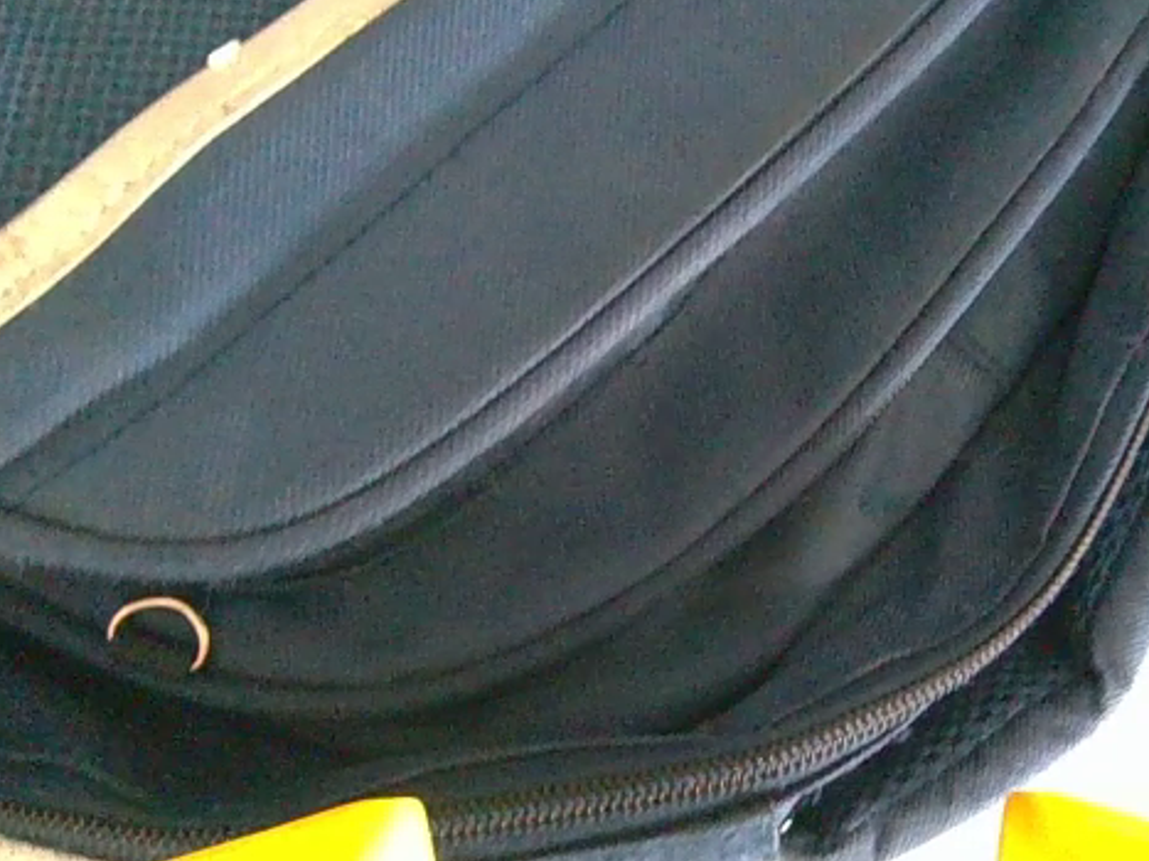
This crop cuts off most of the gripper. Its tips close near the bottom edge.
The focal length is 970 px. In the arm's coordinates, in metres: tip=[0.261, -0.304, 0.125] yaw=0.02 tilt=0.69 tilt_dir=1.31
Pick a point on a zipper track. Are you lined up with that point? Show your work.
Zipper track: pixel (724, 781)
Going straight down, the gripper lands at: (645, 809)
Error right in the image ≈ 0.010 m
Error up in the image ≈ 0.004 m
Image right, in the arm's axes = (cos(yaw), sin(yaw)) = (cos(0.02), sin(0.02)) = (1.000, 0.020)
Image up, in the arm's axes = (-sin(yaw), cos(yaw)) = (-0.020, 1.000)
Move = error right × image right + error up × image up = 0.010 × (1.000, 0.020) + 0.004 × (-0.020, 1.000) = (0.010, 0.004) m
Goal = tip + move = (0.261, -0.304) + (0.010, 0.004) = (0.271, -0.300) m
Distance to move = √(0.010² + 0.004²) = 0.011 m
Lined up (within 0.02 m)? 0.011 < 0.02, so yes
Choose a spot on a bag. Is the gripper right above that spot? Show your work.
Bag: pixel (709, 468)
Going straight down, the gripper lands at: (645, 809)
Error right in the image ≈ 0.010 m
Error up in the image ≈ 0.049 m
Image right, in the arm's axes = (cos(yaw), sin(yaw)) = (cos(0.02), sin(0.02)) = (1.000, 0.020)
Image up, in the arm's axes = (-sin(yaw), cos(yaw)) = (-0.020, 1.000)
Move = error right × image right + error up × image up = 0.010 × (1.000, 0.020) + 0.049 × (-0.020, 1.000) = (0.009, 0.049) m
Goal = tip + move = (0.261, -0.304) + (0.009, 0.049) = (0.270, -0.255) m
Distance to move = √(0.009² + 0.049²) = 0.050 m
Lined up (within 0.02 m)? 0.050 ≥ 0.02, so no
